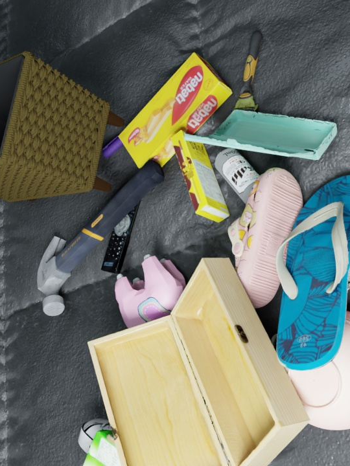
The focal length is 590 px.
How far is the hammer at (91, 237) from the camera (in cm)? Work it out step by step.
Edge pixels: (155, 161), (42, 309)
Actual size across the view ≈ 31.6 cm
Apparent size = sqrt((155 - 42)^2 + (309 - 161)^2) = 186 px
Depth = focal length * actual size / apparent size = 590 * 31.6 / 186 = 100.2 cm
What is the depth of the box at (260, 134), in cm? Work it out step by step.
Edge pixels: (185, 134), (324, 152)
Actual size across the view ≈ 20.3 cm
Apparent size = sqrt((324 - 185)^2 + (152 - 134)^2) = 140 px
Depth = focal length * actual size / apparent size = 590 * 20.3 / 140 = 85.5 cm
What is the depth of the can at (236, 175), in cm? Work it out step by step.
Edge pixels: (220, 151), (252, 189)
Actual size across the view ≈ 7.5 cm
Apparent size = sqrt((252 - 220)^2 + (189 - 151)^2) = 50 px
Depth = focal length * actual size / apparent size = 590 * 7.5 / 50 = 88.5 cm
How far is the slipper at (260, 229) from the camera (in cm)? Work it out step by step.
Edge pixels: (289, 171), (251, 302)
Actual size across the view ≈ 19.2 cm
Apparent size = sqrt((289 - 251)^2 + (302 - 171)^2) = 136 px
Depth = focal length * actual size / apparent size = 590 * 19.2 / 136 = 83.3 cm
